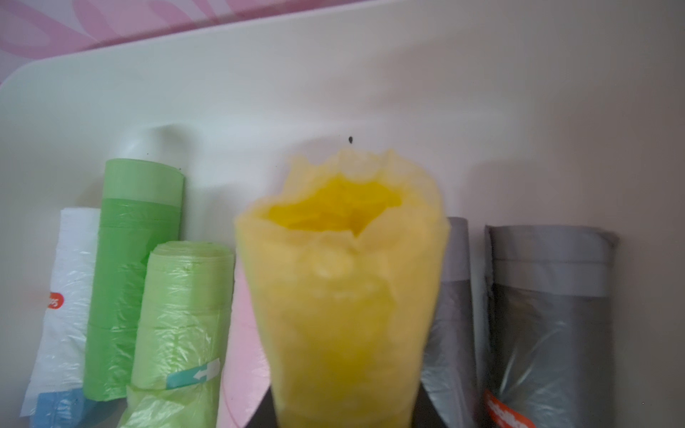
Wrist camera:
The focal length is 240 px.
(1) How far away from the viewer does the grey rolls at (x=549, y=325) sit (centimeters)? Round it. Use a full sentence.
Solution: The range from the camera to the grey rolls at (x=549, y=325) is 10 cm.
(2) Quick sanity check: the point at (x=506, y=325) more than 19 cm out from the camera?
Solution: no
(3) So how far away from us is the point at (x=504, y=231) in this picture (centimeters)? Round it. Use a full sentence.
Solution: The image puts the point at (x=504, y=231) at a depth of 11 cm.
